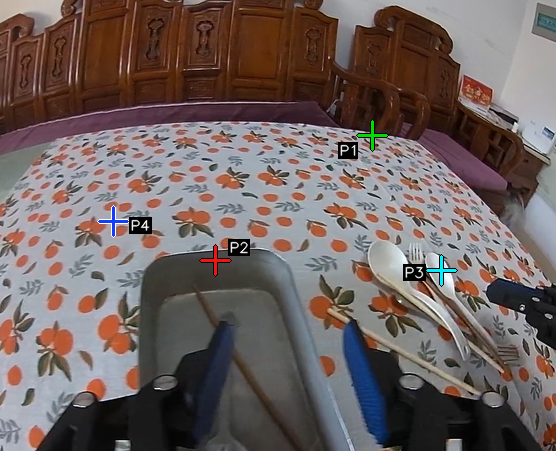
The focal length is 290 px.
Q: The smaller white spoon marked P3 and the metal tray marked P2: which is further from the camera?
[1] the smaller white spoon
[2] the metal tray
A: [1]
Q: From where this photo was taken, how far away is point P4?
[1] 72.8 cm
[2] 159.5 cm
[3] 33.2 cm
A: [3]
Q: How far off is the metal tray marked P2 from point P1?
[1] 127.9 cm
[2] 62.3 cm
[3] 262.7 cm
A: [2]
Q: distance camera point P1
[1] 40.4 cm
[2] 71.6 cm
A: [2]
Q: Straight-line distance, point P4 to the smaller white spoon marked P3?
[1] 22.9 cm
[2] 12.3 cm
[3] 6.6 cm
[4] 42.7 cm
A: [4]
